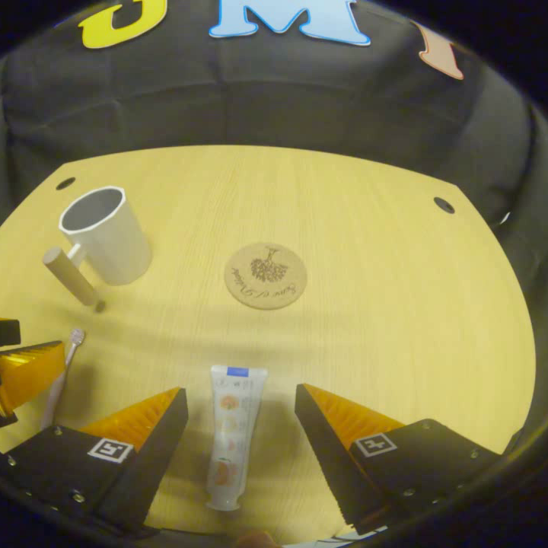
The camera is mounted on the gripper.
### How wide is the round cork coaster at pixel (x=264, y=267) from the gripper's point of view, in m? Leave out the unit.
0.095

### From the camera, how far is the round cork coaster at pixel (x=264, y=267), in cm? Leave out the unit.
28.6

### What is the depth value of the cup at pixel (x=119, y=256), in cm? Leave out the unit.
23.1

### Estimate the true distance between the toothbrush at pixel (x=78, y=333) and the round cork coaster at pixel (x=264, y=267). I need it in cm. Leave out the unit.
23.5

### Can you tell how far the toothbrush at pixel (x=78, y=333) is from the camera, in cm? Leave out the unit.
22.5

